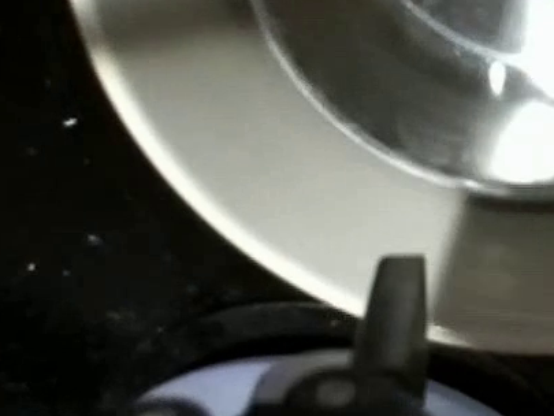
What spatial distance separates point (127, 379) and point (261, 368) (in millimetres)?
93

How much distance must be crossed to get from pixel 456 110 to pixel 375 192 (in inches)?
1.35

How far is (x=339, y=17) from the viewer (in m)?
0.27

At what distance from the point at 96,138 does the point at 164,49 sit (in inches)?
4.39

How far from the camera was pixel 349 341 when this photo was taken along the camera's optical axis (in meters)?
0.35

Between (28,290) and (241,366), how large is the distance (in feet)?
0.31

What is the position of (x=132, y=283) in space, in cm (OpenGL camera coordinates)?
(-5.0, -2.7, -38.0)

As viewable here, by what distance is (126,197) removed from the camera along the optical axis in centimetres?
35.3

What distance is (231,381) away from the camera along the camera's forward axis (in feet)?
1.10

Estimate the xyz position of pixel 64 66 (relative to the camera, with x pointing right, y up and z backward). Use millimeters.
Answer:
(-62, 43, -326)

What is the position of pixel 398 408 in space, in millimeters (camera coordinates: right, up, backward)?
(14, -23, -115)

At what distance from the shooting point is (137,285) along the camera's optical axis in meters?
0.38

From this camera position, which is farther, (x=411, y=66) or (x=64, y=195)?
(x=64, y=195)

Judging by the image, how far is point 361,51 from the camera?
26.8cm

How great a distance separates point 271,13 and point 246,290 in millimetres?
132

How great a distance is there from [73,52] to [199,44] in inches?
3.51

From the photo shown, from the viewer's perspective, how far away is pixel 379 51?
26.9cm

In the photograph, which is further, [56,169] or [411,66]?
[56,169]

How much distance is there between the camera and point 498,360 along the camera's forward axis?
34.9 centimetres

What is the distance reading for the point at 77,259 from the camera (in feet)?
1.24
